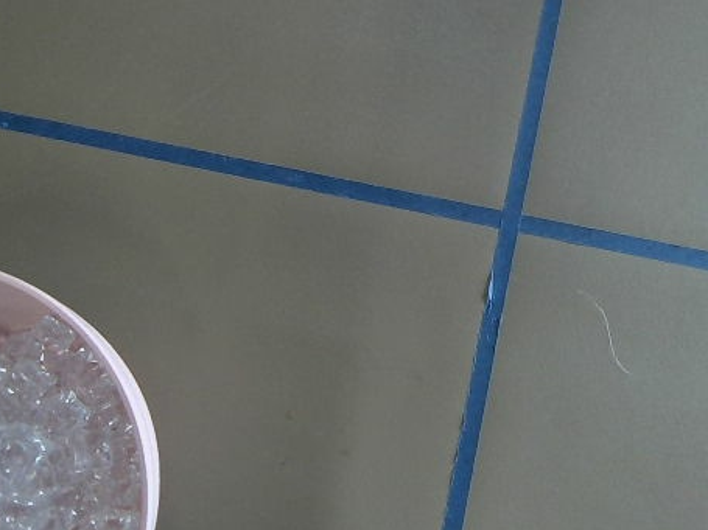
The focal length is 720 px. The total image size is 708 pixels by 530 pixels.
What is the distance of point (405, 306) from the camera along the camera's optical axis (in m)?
0.390

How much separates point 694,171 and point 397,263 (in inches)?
6.70

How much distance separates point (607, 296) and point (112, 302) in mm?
268

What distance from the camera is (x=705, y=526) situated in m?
0.376

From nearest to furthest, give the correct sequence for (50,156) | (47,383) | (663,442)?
(47,383) < (663,442) < (50,156)

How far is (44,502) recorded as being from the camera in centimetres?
34.2

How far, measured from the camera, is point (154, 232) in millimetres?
398

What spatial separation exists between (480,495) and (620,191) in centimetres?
17.9

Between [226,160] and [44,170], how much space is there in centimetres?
10.3

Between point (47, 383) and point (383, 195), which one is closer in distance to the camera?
point (47, 383)

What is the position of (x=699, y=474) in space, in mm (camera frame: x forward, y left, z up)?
(378, -180, -109)

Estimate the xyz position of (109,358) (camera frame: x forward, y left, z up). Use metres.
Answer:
(0.307, 0.103, -0.039)

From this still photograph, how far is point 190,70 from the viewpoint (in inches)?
15.94

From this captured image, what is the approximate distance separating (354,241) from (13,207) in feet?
0.628

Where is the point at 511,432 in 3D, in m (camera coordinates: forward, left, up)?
(0.383, -0.083, -0.088)

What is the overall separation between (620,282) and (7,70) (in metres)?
0.363

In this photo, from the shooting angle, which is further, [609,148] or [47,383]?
[609,148]

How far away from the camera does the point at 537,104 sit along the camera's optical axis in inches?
15.58

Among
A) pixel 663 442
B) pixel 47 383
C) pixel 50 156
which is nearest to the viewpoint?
pixel 47 383

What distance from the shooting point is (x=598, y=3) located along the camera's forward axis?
0.399 meters

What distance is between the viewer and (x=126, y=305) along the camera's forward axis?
39.5cm

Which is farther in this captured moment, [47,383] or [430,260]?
[430,260]

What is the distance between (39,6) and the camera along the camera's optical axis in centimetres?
41.1
